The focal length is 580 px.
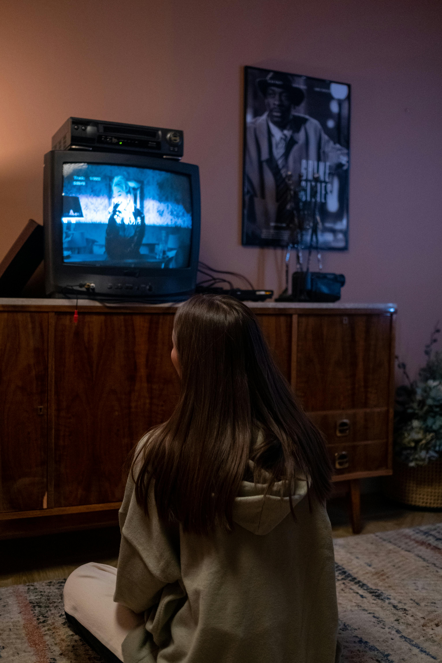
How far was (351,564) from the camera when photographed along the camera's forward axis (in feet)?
6.84

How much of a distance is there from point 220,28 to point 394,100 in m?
0.98

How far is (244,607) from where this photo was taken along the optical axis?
3.26 feet

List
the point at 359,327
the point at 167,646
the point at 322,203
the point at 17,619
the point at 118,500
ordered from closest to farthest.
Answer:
1. the point at 167,646
2. the point at 17,619
3. the point at 118,500
4. the point at 359,327
5. the point at 322,203

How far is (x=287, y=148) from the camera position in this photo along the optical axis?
2.67 meters

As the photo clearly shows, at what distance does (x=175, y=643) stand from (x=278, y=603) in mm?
205

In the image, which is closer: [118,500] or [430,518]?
[118,500]

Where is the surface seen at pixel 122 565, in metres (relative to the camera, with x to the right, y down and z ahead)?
(-0.18, 0.44, 1.08)

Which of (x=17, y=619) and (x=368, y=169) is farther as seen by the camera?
(x=368, y=169)

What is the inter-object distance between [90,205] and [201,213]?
69 centimetres

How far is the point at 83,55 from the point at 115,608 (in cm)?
204

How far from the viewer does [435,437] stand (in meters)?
2.57

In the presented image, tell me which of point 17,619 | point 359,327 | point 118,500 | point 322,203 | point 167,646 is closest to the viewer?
point 167,646

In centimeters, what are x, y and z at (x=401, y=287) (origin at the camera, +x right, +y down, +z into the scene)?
(94, -23, 299)

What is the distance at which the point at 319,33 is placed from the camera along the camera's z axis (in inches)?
107

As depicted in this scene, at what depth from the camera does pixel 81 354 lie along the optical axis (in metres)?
1.88

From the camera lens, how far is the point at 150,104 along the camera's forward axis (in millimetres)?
2422

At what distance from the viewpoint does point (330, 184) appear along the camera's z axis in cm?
278

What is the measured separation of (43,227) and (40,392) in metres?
0.59

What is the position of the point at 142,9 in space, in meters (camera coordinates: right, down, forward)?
(-0.33, -1.34, 2.39)

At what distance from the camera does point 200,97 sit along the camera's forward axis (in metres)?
2.51

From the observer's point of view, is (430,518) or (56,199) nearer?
(56,199)

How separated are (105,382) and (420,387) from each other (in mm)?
1514
